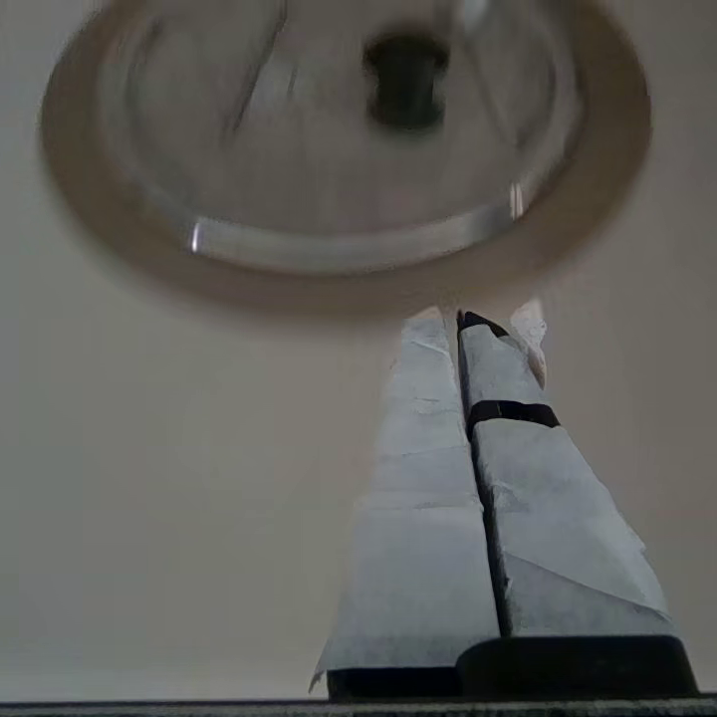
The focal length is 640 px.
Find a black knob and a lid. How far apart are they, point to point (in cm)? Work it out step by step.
Black knob: pixel (407, 56), depth ≈ 31.0 cm
Lid: pixel (337, 130), depth ≈ 31.8 cm
Difference across the image ≈ 4.8 cm
Depth difference = 31.8 − 31.0 = 0.8 cm
Straight-line distance = √(difference across the image² + depth difference²) = √(4.8² + 0.8²) = 4.9 cm
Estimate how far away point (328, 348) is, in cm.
26.0
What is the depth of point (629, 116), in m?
0.323
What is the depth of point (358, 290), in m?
0.274
